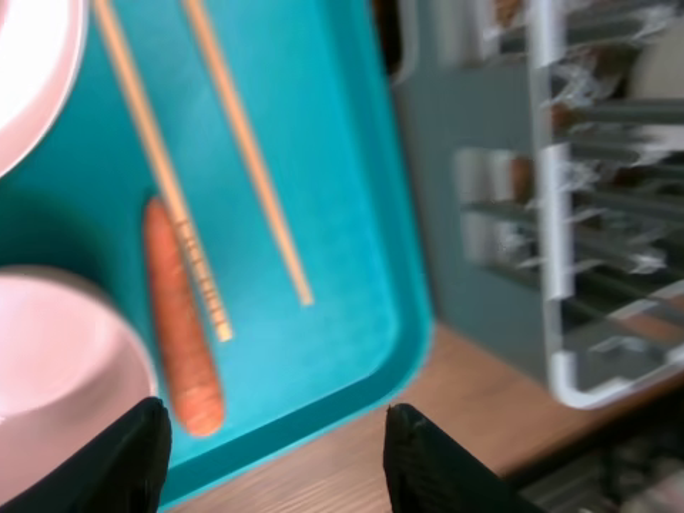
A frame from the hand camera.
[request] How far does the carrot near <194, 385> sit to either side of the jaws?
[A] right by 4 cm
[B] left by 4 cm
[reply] B
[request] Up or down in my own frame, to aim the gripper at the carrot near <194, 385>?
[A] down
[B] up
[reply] A
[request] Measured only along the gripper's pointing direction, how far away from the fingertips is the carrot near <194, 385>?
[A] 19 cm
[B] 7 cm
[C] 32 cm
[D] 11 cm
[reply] D
